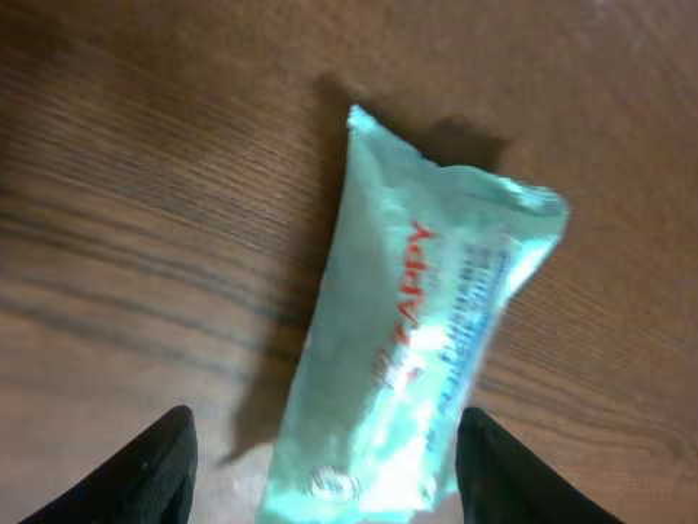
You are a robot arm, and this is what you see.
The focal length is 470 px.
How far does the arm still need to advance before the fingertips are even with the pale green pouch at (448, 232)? The pale green pouch at (448, 232) is 3.5 cm ahead.
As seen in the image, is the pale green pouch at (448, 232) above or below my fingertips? In the image, the pale green pouch at (448, 232) is above the fingertips.
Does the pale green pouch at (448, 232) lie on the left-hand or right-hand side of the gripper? Right, as far as I can tell.
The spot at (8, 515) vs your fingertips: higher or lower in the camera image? The spot at (8, 515) is lower in the camera image.
